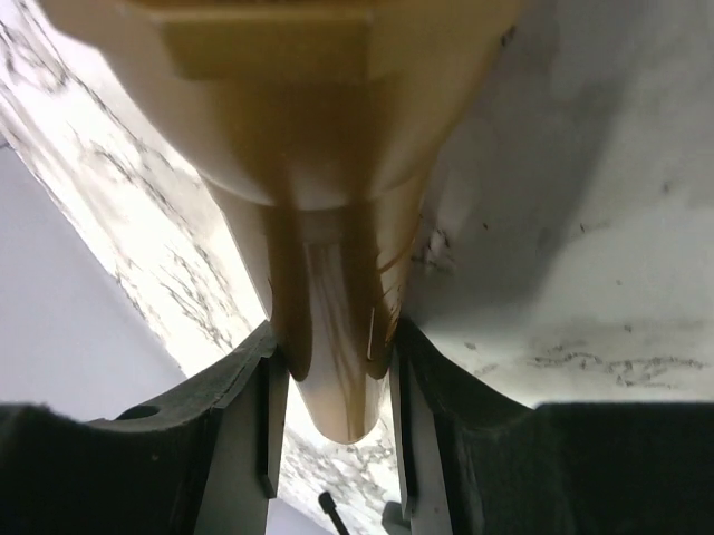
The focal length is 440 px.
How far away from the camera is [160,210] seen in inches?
7.37

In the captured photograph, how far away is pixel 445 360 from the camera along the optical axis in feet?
0.330

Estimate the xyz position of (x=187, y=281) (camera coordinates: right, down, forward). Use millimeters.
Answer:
(-92, 6, 234)

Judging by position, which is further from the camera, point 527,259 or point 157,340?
point 157,340

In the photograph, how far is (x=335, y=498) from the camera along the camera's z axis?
0.514 m

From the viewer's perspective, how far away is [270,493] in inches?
4.11

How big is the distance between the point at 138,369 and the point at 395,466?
264 millimetres

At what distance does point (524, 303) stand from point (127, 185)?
167 millimetres

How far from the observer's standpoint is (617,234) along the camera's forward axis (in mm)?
84

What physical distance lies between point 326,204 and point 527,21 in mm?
42

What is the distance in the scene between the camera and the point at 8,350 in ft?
0.945

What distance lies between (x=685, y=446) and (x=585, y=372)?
9.6 cm

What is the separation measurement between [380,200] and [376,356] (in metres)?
0.066

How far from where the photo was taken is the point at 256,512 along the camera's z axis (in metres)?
0.091

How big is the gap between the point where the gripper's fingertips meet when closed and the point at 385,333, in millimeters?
34

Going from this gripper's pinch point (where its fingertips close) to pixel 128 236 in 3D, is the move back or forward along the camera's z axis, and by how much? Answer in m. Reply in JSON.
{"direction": "forward", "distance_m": 0.085}

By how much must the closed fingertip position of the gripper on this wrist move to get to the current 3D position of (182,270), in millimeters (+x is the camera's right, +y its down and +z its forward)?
(-86, -19, 77)

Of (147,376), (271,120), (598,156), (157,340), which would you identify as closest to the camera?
(271,120)

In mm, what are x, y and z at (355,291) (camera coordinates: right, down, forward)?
(-1, 4, 89)

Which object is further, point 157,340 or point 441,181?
point 157,340

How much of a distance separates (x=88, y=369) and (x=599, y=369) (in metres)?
0.376

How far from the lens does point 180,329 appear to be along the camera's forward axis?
318 mm

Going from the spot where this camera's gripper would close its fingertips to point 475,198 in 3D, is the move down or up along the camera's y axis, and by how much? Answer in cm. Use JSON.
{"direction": "up", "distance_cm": 3.5}

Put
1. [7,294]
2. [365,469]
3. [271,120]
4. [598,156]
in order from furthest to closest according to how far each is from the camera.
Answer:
[365,469] → [7,294] → [598,156] → [271,120]

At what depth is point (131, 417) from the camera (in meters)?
0.069

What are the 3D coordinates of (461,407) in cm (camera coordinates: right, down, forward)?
(1.7, 2.3, 7.2)

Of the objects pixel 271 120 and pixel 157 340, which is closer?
pixel 271 120
